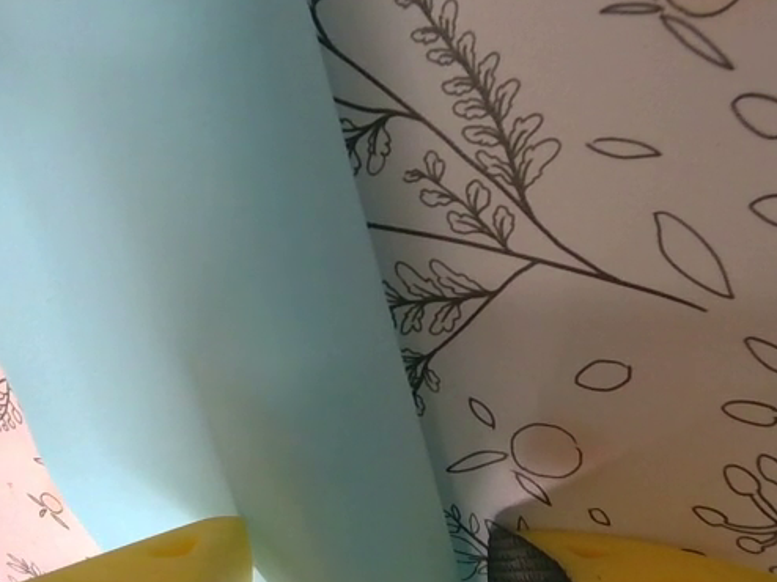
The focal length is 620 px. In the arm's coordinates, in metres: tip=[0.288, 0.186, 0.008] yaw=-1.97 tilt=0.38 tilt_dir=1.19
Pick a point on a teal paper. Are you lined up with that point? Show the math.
Teal paper: at (106, 129)
Where the gripper would land: (389, 540)
Offset right in the image ≈ -0.038 m
Offset up in the image ≈ 0.059 m
Image right, in the arm's axes = (cos(yaw), sin(yaw)) = (cos(-1.97), sin(-1.97)) = (-0.389, -0.921)
Image up, in the arm's axes = (-sin(yaw), cos(yaw)) = (0.921, -0.389)
Move = offset right · image right + offset up · image up = -0.038 · (-0.389, -0.921) + 0.059 · (0.921, -0.389) = (0.069, 0.012) m
Goal = tip + move = (0.288, 0.186) + (0.069, 0.012) = (0.357, 0.198) m
Length of the move = √(0.069² + 0.012²) = 0.070 m
Lined up (within 0.02 m)? 0.070 ≥ 0.02, so no
